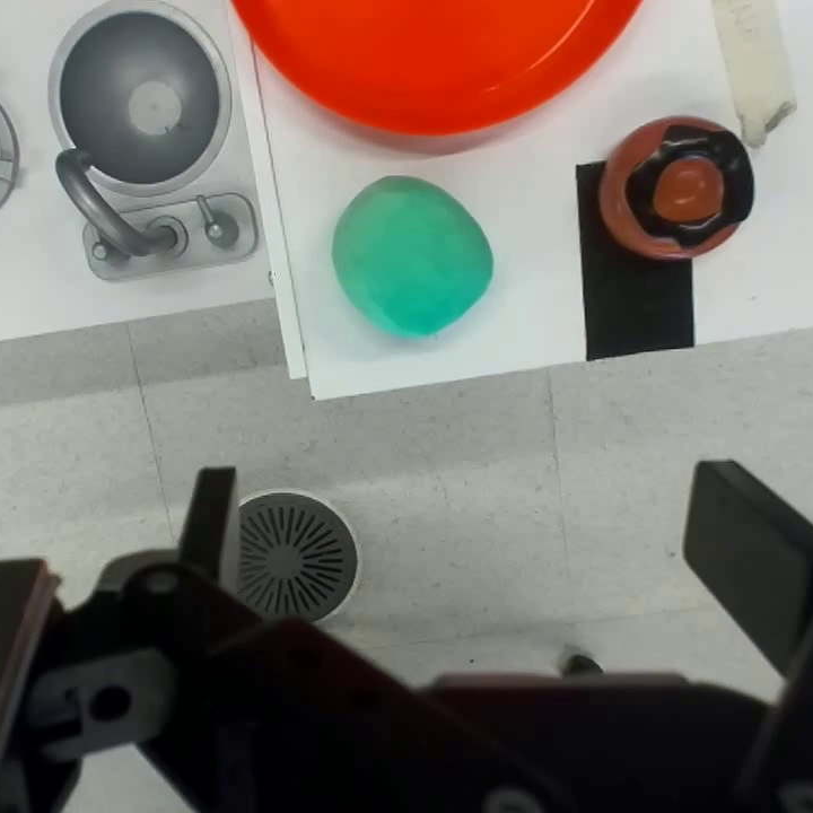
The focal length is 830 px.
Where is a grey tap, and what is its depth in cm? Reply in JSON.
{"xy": [127, 238], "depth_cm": 61.1}
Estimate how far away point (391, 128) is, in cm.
34.3
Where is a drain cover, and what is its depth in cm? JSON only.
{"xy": [302, 559], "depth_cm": 126.6}
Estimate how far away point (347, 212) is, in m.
0.344
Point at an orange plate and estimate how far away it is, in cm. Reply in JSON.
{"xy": [437, 107], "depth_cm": 35.4}
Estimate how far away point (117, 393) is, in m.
1.244
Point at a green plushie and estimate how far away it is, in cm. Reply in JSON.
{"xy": [412, 259], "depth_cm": 32.6}
